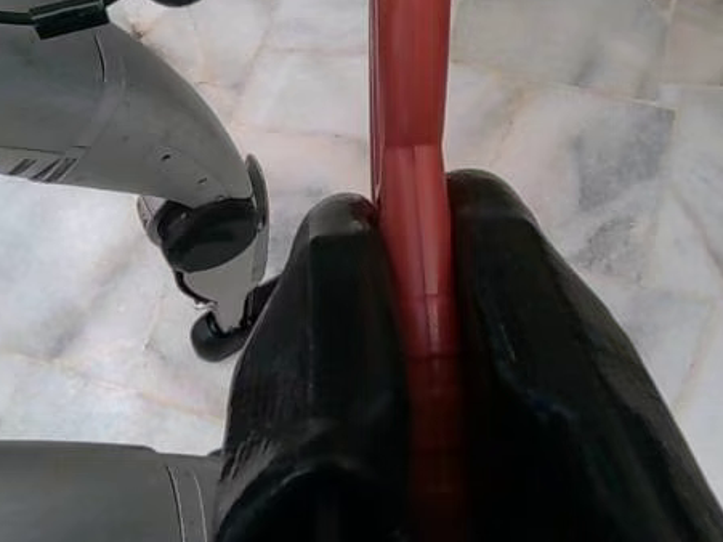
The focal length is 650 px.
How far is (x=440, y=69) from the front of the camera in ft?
0.24

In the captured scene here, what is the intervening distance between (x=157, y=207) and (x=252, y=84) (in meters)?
0.67

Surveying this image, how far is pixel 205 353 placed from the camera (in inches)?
32.34

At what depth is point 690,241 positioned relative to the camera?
819mm

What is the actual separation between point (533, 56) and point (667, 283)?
1.272ft

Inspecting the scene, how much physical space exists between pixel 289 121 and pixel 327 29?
184mm

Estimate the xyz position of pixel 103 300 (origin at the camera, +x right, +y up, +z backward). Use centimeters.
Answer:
(-36.7, -4.2, -91.1)

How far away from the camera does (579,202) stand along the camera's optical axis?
862 millimetres

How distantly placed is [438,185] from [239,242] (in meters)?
0.45

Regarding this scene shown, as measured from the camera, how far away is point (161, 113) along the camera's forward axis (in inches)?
13.45

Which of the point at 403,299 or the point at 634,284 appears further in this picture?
the point at 634,284

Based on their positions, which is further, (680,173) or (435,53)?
(680,173)

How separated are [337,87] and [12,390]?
64.9 cm

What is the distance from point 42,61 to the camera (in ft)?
0.90

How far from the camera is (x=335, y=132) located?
38.56 inches

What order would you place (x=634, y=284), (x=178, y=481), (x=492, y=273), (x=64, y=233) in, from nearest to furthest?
1. (x=492, y=273)
2. (x=178, y=481)
3. (x=634, y=284)
4. (x=64, y=233)

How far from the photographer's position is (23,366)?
895 mm

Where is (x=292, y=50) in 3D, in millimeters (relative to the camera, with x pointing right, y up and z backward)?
(-114, 367, -1062)

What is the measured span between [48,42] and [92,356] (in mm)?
686

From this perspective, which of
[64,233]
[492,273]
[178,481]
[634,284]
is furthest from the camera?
[64,233]

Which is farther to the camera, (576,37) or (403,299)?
(576,37)

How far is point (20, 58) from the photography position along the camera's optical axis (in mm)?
265

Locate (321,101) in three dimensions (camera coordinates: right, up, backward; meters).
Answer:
(-0.062, 0.266, -1.008)
